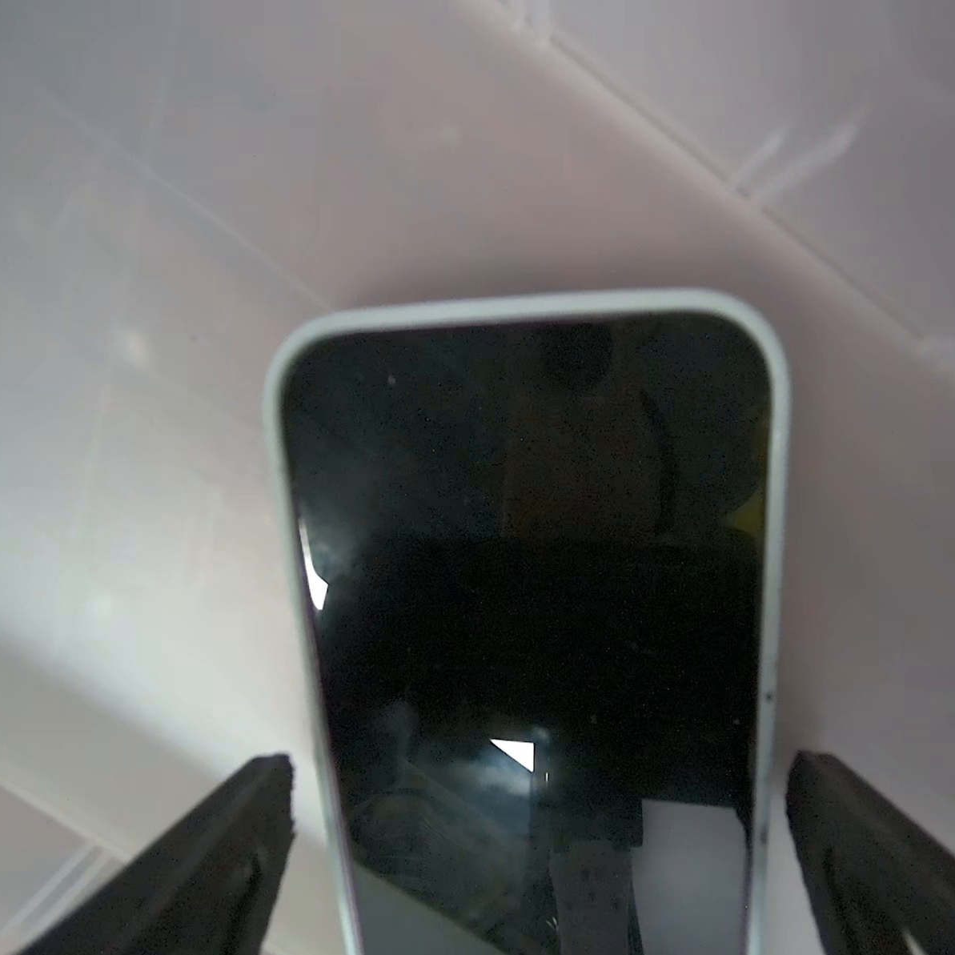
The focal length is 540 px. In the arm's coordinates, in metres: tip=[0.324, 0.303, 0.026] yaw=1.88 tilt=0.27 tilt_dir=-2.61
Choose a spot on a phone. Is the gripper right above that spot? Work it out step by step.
Phone: at (529, 458)
Going straight down, the gripper lands at: (511, 789)
Error right in the image: about 0.003 m
Error up in the image: about 0.055 m
Image right, in the arm's axes = (cos(yaw), sin(yaw)) = (cos(1.88), sin(1.88)) = (-0.304, 0.953)
Image up, in the arm's axes = (-sin(yaw), cos(yaw)) = (-0.953, -0.304)
Move = error right * image right + error up * image up = 0.003 * (-0.304, 0.953) + 0.055 * (-0.953, -0.304) = (-0.053, -0.014) m
New position = tip + move = (0.324, 0.303) + (-0.053, -0.014) = (0.271, 0.289) m
Distance to move = sqrt((-0.053)^2 + (-0.014)^2) = 0.055 m
Lined up (within 0.02 m)? 0.055 >= 0.02, so no
